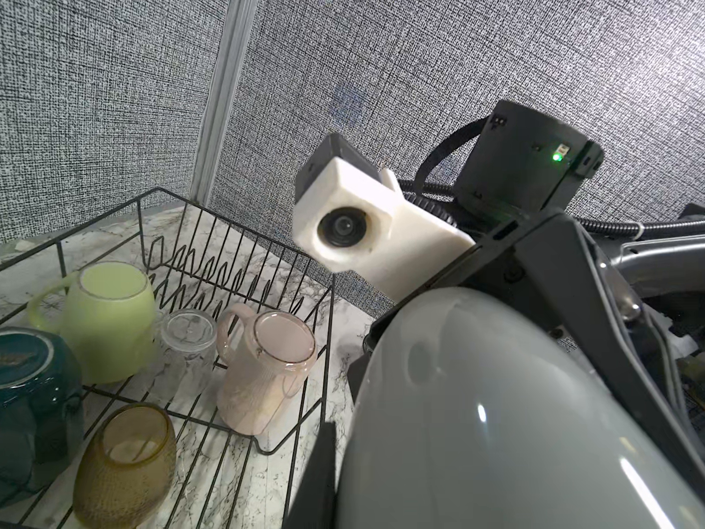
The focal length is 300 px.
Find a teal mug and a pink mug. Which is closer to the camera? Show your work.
Teal mug: at (0, 398), depth ~ 18.5 cm
Pink mug: at (266, 375), depth ~ 29.9 cm
Comparison: 18.5 < 29.9
Closer: teal mug
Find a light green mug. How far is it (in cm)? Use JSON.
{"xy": [110, 315], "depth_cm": 28.0}
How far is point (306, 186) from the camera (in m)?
0.112
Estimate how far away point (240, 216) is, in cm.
79.3
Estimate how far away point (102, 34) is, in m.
0.435
